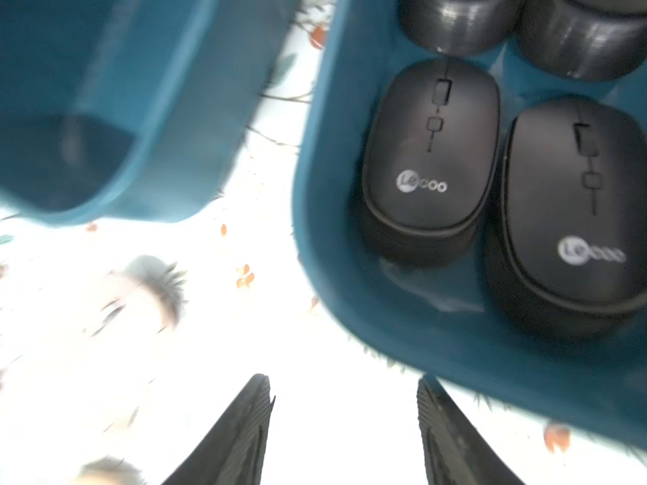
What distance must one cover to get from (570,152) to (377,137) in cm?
8.4

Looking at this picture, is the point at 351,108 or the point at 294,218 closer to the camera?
the point at 294,218

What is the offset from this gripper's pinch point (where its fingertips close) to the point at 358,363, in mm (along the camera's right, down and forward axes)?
(11, 12, 52)

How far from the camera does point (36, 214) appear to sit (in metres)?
0.130

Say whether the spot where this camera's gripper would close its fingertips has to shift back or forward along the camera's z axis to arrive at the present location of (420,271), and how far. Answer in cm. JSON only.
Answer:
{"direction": "forward", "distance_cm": 4.3}

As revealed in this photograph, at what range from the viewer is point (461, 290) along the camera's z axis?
134 millimetres

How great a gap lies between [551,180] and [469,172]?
3.3cm

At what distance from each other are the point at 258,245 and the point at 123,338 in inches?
3.36

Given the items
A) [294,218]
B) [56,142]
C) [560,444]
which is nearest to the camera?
[294,218]

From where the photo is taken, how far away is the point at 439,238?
11.8 cm

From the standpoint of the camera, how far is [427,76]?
133 millimetres

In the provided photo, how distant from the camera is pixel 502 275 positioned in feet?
0.384

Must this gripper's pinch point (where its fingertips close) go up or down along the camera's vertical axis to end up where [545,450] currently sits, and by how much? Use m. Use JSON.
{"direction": "down", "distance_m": 0.041}

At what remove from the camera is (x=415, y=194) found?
12.3cm

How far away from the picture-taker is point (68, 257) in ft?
0.702

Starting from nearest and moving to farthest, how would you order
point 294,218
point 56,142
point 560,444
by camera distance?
point 294,218 < point 560,444 < point 56,142

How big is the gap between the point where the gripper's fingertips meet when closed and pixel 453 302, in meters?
0.073

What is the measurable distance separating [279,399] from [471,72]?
19.2cm

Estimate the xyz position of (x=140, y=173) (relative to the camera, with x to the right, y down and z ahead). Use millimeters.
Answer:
(-78, -28, 122)

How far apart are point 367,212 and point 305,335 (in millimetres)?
76

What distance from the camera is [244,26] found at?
138 mm

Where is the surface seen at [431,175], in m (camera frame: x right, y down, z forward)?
(0.050, -0.029, 0.122)

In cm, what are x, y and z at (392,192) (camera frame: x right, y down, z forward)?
(3.3, -2.2, 12.6)

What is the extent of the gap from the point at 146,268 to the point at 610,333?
0.251m

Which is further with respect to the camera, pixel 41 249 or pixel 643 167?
pixel 41 249

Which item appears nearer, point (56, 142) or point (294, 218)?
point (294, 218)

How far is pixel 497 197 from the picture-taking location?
4.66 inches
